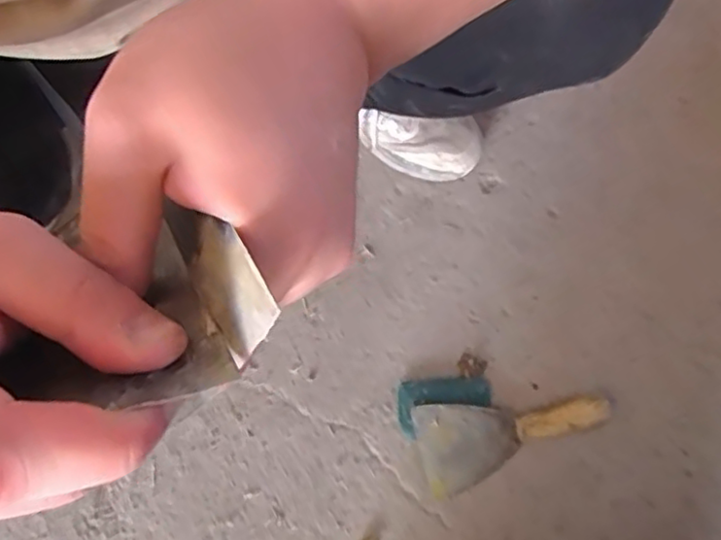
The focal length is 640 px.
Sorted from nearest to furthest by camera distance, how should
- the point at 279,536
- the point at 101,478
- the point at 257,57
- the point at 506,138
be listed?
1. the point at 101,478
2. the point at 257,57
3. the point at 279,536
4. the point at 506,138

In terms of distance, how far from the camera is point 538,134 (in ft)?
2.612

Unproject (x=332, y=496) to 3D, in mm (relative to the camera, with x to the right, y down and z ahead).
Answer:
(-28, 231, 653)

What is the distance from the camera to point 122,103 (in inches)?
6.59

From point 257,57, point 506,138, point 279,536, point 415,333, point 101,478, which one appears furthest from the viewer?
point 506,138

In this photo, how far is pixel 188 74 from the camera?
0.168 meters

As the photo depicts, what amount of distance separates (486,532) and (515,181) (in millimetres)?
396

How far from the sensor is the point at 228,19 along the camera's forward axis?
0.573 feet

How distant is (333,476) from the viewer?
0.660 meters

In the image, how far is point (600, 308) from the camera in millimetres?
713

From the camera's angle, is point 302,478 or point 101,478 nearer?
point 101,478

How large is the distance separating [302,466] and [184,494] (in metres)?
0.124

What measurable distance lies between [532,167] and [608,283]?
16.5 cm

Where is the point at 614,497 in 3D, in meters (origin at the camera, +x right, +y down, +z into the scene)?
(0.257, 0.230, 0.649)

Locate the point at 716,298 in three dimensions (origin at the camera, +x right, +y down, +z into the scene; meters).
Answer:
(0.399, 0.032, 0.719)

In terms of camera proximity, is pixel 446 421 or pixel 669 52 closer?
pixel 446 421

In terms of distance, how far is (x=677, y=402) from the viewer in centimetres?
67.7

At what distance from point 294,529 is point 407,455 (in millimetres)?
135

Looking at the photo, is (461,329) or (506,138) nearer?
(461,329)

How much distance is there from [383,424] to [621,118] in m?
0.484

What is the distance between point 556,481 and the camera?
2.145 ft

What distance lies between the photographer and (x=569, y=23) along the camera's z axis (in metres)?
0.322

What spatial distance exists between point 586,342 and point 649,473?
14.5cm
